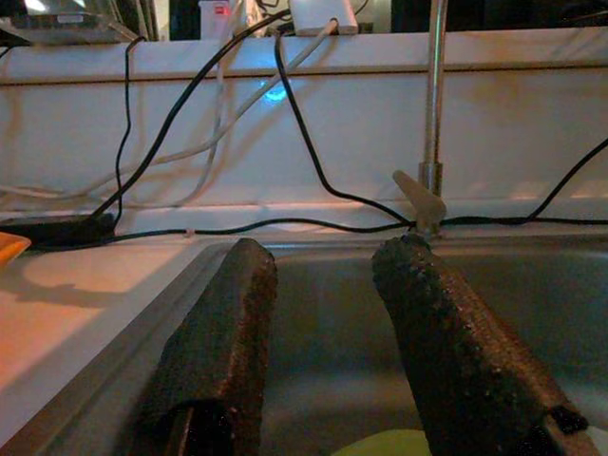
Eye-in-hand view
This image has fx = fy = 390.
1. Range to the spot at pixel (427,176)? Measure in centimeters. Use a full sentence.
Seen from the camera, the spot at pixel (427,176) lies at a depth of 43.8 centimetres.
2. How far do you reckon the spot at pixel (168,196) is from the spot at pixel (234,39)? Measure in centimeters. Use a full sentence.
The spot at pixel (168,196) and the spot at pixel (234,39) are 21.1 centimetres apart.
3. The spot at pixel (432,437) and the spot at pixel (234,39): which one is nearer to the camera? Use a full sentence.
Between the spot at pixel (234,39) and the spot at pixel (432,437), the nearer to the camera turns out to be the spot at pixel (432,437).
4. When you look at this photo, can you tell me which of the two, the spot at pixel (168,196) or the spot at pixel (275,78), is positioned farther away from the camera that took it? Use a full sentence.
Of the spot at pixel (168,196) and the spot at pixel (275,78), the one sitting further away is the spot at pixel (168,196).
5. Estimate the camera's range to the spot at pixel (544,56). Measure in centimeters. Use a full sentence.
Relative to the camera, the spot at pixel (544,56) sits at a depth of 43.4 centimetres.
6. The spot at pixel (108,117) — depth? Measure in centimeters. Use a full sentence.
From the viewpoint of this photo, the spot at pixel (108,117) is 46.9 centimetres away.
